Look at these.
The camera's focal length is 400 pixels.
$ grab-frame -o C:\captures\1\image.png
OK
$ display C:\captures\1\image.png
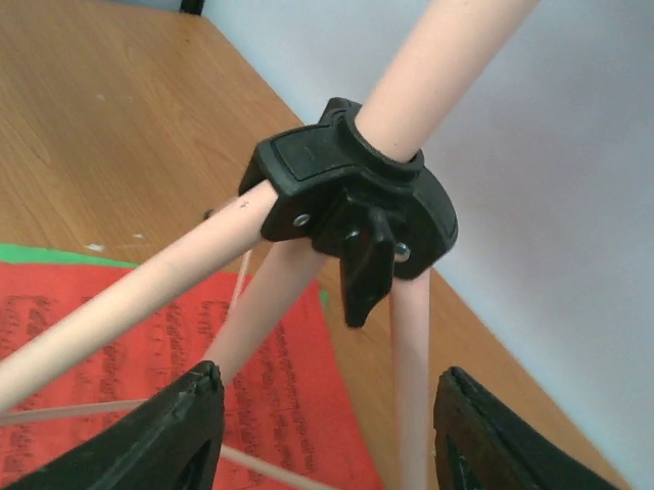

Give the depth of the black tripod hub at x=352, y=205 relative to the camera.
0.095 m
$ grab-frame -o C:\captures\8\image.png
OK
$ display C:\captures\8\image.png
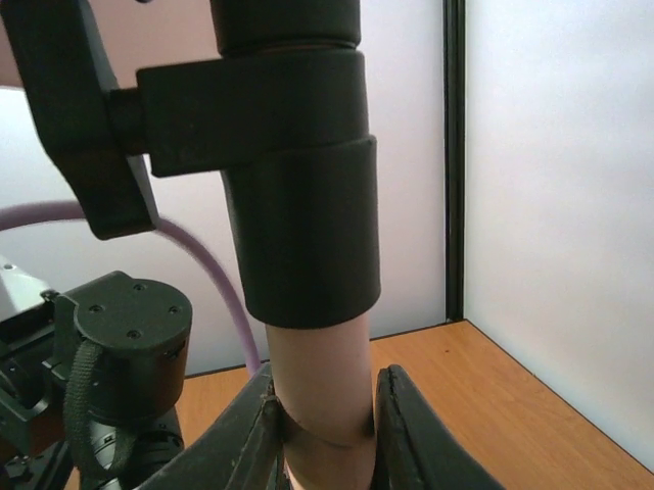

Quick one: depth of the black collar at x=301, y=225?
0.057 m
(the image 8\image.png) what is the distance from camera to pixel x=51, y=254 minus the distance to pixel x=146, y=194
0.632 m
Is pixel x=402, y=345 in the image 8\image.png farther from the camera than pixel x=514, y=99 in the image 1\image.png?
Yep
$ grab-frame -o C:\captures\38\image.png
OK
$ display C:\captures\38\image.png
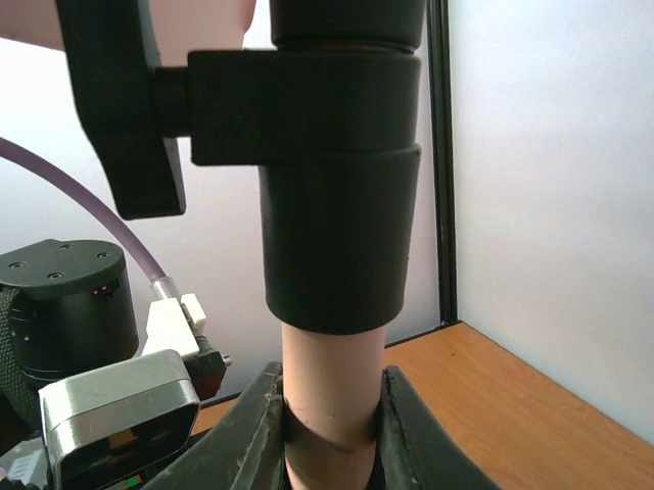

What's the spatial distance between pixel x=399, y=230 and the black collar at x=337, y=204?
0.013 m
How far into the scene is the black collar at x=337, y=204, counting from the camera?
0.058 m
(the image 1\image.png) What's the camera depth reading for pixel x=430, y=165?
0.539 m
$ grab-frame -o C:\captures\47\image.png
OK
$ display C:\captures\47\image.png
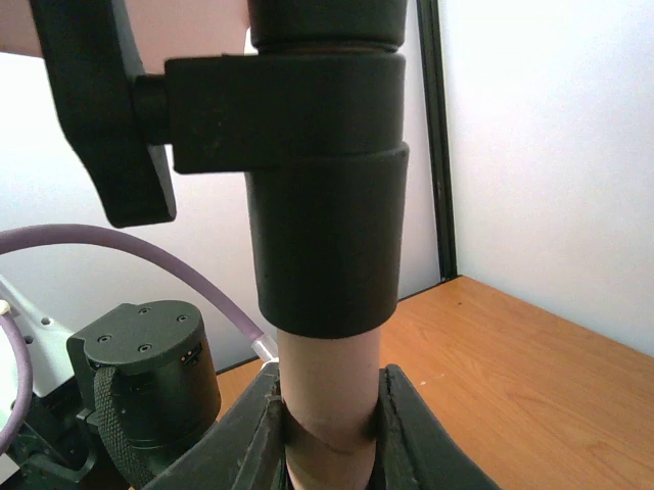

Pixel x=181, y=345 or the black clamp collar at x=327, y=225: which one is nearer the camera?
The black clamp collar at x=327, y=225
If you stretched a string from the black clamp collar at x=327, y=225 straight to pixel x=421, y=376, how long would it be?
0.599 m
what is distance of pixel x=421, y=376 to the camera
0.603 m
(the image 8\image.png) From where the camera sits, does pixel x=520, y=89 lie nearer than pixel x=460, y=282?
Yep
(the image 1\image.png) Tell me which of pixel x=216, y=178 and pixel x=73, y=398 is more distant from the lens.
Pixel x=216, y=178
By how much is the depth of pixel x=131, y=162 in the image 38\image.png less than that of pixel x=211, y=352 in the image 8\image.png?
0.753 m
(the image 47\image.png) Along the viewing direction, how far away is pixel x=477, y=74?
0.709 m
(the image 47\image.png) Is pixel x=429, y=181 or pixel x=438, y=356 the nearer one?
Pixel x=438, y=356
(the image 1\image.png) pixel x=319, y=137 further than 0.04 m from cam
Yep
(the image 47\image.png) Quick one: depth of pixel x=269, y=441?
0.066 m
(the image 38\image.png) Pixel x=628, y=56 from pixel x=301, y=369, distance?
0.573 m
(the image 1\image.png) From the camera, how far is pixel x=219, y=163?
0.485 m
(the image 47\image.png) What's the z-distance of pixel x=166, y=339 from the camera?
0.194 m
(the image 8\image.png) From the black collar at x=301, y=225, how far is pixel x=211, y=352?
0.822 m
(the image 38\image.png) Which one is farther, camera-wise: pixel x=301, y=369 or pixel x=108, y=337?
Pixel x=108, y=337
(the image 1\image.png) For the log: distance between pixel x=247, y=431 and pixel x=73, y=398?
0.123 m
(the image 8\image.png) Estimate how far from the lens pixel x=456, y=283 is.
0.862 m
